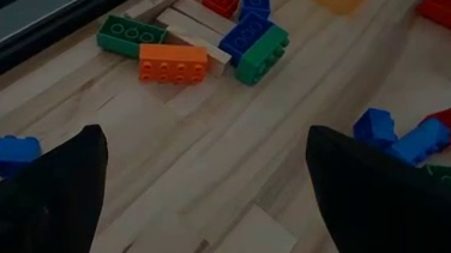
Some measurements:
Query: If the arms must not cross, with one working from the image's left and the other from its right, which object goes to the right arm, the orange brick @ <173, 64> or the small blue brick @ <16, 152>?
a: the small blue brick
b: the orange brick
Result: b
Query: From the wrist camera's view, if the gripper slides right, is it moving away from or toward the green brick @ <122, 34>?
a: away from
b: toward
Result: a
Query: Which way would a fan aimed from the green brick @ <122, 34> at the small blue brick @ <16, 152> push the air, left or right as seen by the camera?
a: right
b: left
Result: b
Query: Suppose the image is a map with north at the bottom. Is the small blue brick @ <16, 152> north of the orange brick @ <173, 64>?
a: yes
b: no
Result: a
